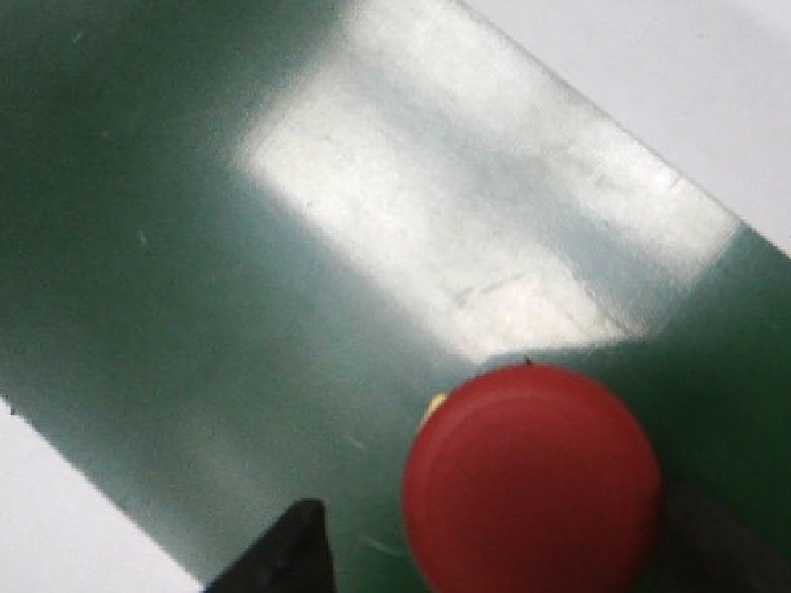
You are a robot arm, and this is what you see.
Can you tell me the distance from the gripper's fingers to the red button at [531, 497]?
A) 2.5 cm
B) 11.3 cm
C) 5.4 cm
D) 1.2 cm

D

